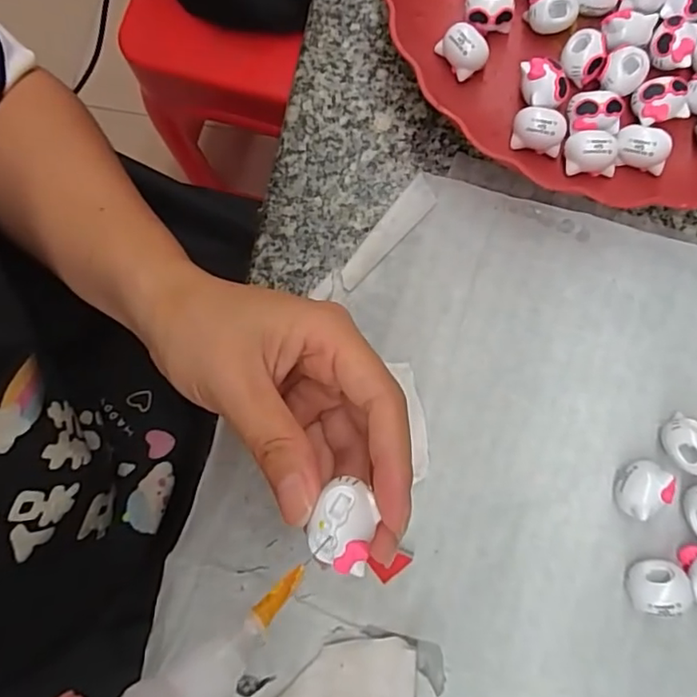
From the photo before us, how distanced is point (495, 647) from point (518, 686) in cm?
1.8

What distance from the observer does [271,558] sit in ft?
0.925

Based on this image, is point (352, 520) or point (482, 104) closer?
point (352, 520)

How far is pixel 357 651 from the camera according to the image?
10.75 inches

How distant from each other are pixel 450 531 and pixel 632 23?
0.266 metres

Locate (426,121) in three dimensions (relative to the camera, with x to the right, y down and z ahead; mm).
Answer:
(42, -122, 283)

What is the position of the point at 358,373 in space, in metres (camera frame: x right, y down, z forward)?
(0.004, 0.007, 0.192)

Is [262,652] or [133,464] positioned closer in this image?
[262,652]

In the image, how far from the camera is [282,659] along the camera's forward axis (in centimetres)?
28.0

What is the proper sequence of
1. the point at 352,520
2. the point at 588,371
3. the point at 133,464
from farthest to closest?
the point at 133,464, the point at 588,371, the point at 352,520

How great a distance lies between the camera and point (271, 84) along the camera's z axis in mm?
559

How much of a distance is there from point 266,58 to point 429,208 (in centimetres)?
38.8

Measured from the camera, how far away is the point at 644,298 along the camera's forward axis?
269mm

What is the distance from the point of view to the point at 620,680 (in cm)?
26.6

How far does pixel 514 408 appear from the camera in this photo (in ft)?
0.890

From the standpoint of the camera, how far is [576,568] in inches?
10.56

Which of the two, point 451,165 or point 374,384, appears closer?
point 374,384

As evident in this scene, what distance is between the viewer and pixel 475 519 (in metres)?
0.271

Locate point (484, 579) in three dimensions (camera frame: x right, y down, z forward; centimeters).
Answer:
(6.3, 10.2, 27.1)

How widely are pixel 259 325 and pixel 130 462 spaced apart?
18.8cm

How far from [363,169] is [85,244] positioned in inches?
5.35

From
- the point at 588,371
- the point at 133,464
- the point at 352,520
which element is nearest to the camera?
the point at 352,520
